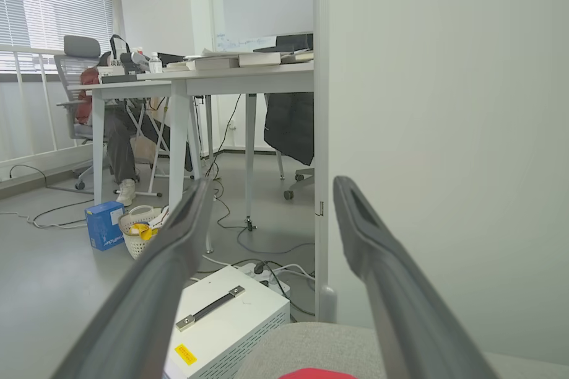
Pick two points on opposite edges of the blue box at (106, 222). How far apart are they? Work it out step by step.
True size ~ 19.3 cm
Opposite edges: (102, 203), (111, 246)
Size in pixels = sqrt((111 - 102)**2 + (246 - 203)**2) = 44 px
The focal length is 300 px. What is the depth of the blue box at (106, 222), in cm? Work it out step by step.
Distance = focal length * true size / size in pixels = 300 * 19.3 / 44 = 131.6 cm
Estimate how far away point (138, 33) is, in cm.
259.7
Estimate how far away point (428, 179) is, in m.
0.514
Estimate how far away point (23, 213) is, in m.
1.733
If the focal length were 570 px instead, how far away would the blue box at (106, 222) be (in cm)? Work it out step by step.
Distance = focal length * true size / size in pixels = 570 * 19.3 / 44 = 250.0 cm
